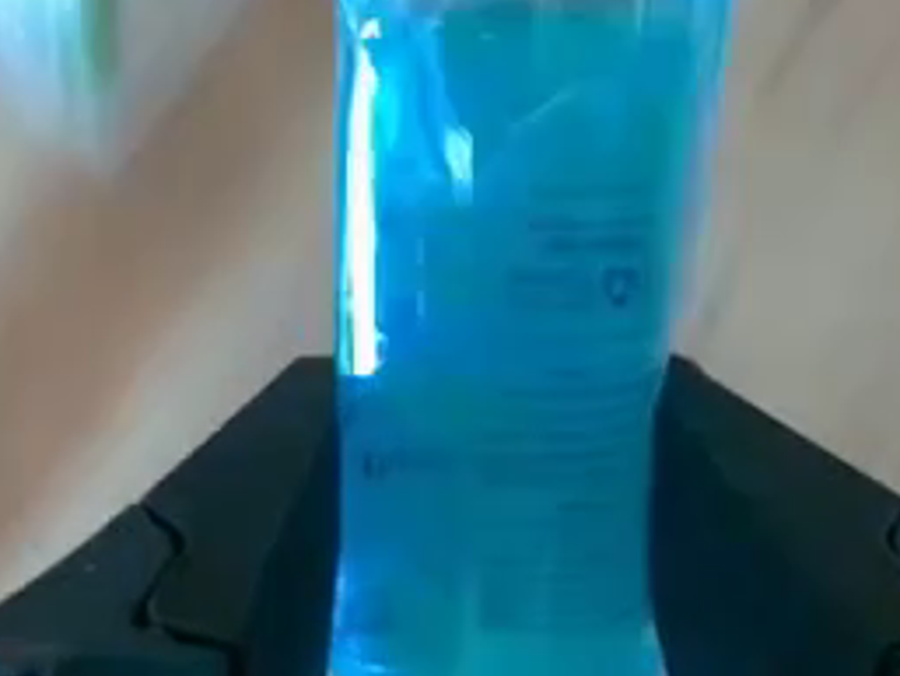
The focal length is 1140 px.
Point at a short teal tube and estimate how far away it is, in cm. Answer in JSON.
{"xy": [509, 323], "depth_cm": 9.3}
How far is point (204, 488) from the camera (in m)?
0.077
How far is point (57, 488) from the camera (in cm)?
20.4
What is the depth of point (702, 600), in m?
0.081
